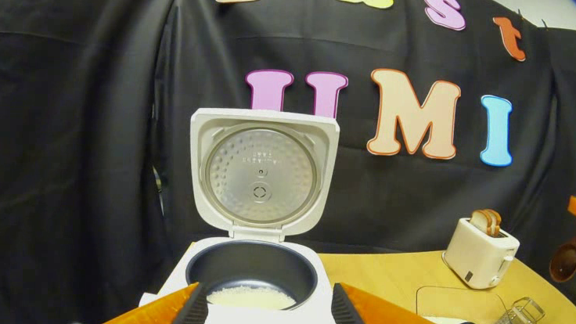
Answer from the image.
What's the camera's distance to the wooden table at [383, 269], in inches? around 24.0 inches
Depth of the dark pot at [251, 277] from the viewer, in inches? around 16.0 inches
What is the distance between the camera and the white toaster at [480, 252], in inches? around 17.5 inches
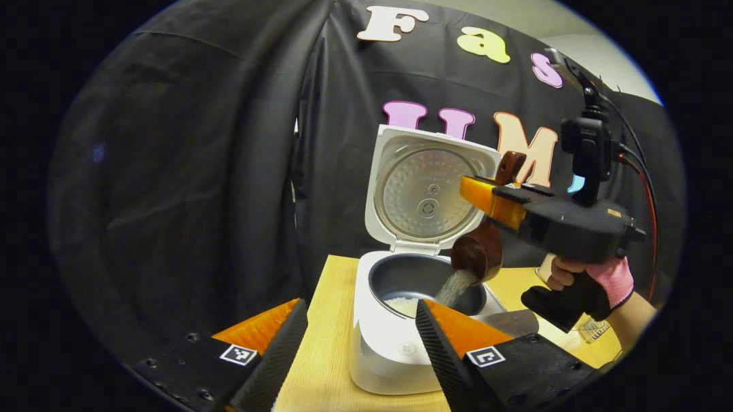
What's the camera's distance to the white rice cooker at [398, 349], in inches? around 5.8 inches
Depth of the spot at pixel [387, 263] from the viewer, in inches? around 13.7 inches
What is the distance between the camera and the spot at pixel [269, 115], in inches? around 19.8 inches
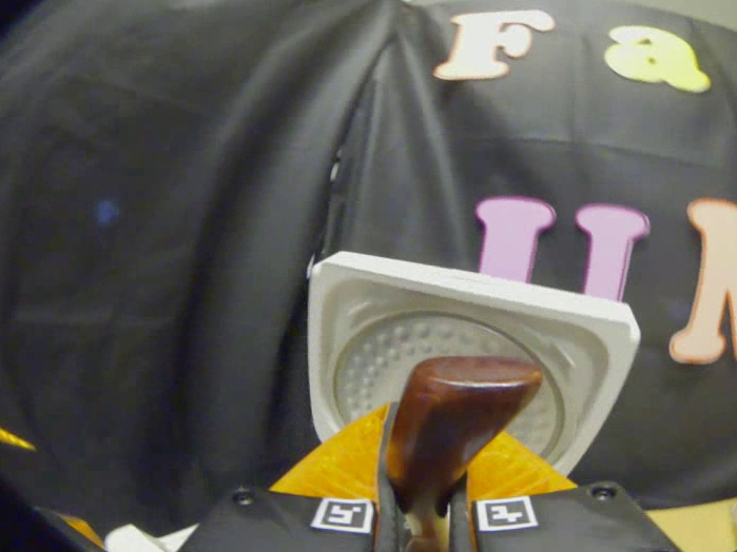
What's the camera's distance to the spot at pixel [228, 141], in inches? around 19.3 inches
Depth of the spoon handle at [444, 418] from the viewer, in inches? around 2.6 inches
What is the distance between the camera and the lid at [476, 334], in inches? around 7.9 inches
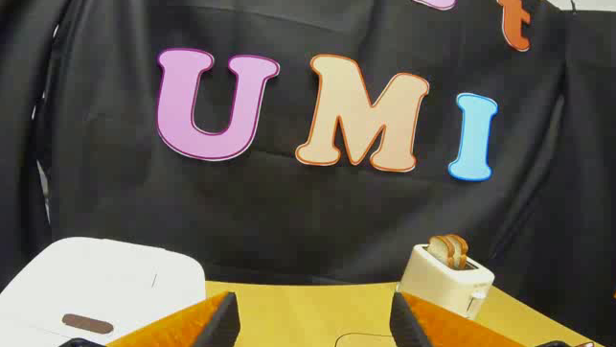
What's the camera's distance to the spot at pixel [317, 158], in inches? around 28.5 inches
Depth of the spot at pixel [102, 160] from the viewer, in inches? around 23.6 inches
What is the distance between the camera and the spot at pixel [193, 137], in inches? around 26.5 inches
